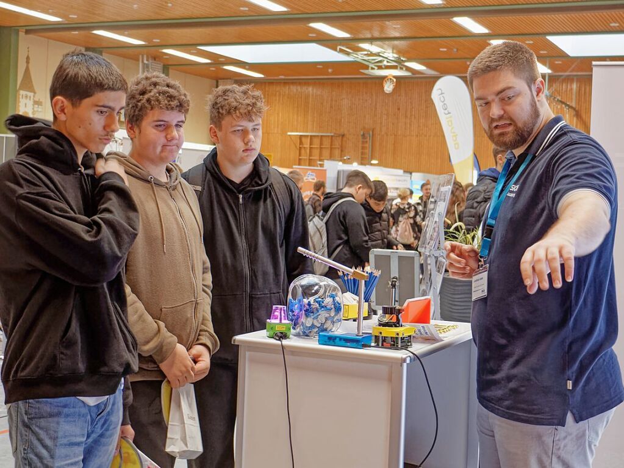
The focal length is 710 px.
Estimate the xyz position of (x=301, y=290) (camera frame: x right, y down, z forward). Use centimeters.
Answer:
(-4, 19, 246)

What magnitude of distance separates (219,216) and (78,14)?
11945mm

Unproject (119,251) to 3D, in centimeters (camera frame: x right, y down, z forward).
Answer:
(-45, 4, 167)

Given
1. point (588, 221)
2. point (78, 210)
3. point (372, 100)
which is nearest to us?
point (588, 221)

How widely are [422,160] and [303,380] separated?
17.4 m

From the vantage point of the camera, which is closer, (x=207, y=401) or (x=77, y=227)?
(x=77, y=227)

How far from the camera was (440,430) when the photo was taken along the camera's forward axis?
2.97 m

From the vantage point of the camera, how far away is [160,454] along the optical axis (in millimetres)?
2211

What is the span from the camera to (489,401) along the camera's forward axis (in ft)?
5.94

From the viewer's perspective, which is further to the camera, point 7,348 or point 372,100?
point 372,100

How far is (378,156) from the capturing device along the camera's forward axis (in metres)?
19.7

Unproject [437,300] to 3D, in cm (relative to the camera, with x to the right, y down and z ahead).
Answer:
(79, 42, 453)

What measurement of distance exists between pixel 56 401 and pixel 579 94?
1764cm

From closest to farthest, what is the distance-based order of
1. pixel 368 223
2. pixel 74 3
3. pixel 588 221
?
pixel 588 221
pixel 368 223
pixel 74 3

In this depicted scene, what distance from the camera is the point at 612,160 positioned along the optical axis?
327 centimetres

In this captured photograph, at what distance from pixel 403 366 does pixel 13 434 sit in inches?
43.0

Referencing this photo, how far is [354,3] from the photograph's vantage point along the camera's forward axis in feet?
37.6

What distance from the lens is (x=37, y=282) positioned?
1.61 m

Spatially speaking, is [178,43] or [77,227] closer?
[77,227]

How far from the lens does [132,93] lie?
226cm

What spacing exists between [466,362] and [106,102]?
6.08ft

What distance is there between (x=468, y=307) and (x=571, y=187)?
3883 millimetres

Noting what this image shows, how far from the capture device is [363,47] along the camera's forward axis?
584 inches
